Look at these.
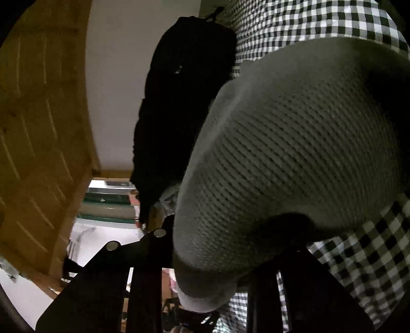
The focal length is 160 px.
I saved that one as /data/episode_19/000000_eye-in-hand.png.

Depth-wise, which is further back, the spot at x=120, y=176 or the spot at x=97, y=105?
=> The spot at x=120, y=176 lies farther out.
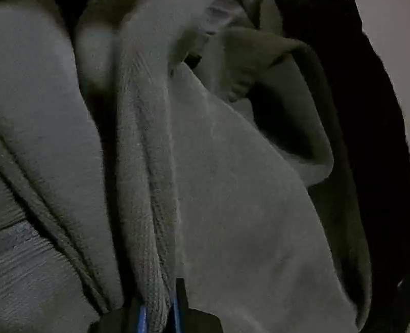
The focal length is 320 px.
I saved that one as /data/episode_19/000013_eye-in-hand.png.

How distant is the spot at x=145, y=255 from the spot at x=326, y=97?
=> About 0.305 m apart.
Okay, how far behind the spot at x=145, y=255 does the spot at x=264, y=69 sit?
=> My estimate is 0.214 m.
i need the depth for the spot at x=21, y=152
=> It's roughly 0.100 m from the lens.
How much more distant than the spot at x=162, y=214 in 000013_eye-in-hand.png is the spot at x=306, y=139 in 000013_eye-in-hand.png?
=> It's 0.189 m deeper.
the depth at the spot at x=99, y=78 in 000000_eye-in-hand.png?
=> 0.834 m, roughly.
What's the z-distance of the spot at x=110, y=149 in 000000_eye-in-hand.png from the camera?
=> The depth is 1.196 m.
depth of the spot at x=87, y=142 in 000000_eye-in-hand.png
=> It's roughly 1.104 m from the lens.
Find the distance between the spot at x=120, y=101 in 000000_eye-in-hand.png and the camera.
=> Looks like 0.990 m.
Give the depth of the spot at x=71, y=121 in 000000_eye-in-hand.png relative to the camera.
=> Around 0.842 m.
